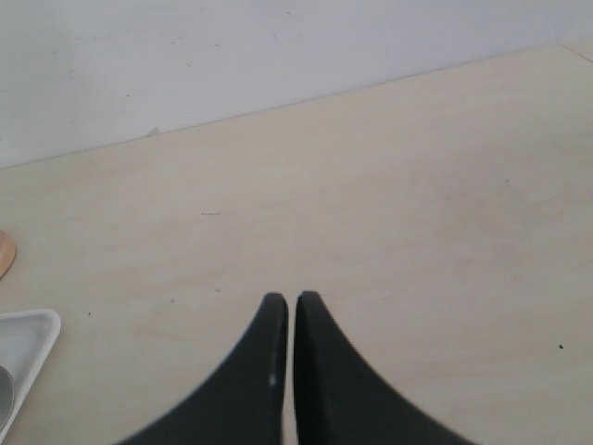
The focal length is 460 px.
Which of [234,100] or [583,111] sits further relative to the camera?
[234,100]

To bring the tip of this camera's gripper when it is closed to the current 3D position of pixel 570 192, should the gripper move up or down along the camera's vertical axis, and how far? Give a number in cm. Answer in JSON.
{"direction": "up", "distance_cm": 4.2}

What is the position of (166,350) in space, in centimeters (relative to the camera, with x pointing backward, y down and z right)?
(-34.9, 11.1, -9.8)

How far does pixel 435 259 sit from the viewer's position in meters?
0.365

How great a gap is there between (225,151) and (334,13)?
0.229 metres

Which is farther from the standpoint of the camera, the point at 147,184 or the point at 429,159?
the point at 147,184

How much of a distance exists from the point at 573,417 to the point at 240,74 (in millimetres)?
543

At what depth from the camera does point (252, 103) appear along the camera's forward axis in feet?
2.193

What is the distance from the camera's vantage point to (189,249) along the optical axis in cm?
44.6

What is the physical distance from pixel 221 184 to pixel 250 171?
1.53 inches

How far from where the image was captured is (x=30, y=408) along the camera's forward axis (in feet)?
1.096

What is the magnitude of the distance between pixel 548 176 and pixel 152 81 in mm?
507

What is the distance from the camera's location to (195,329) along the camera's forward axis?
0.360 meters

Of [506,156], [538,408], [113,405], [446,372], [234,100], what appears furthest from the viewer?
[234,100]

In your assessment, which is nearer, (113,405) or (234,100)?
(113,405)

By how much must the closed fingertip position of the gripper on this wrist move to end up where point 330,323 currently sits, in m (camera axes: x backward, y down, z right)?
(0.023, -0.007, 0.008)

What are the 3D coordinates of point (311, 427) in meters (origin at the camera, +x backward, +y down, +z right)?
(-0.076, 0.037, 0.003)

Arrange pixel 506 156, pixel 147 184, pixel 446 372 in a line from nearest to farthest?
pixel 446 372, pixel 506 156, pixel 147 184

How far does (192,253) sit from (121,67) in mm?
332

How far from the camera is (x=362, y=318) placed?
333mm

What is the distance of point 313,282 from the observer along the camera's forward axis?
0.374m

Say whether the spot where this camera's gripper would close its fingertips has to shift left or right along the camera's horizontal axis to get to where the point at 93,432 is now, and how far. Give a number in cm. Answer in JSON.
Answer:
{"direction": "left", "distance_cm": 13.4}

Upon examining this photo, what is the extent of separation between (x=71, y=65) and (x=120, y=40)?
79mm

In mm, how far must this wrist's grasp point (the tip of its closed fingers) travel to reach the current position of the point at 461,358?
212

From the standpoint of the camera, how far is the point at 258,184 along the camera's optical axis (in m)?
0.514

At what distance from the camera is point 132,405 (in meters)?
0.317

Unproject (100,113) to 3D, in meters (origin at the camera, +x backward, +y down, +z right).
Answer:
(-0.668, -0.132, -0.282)
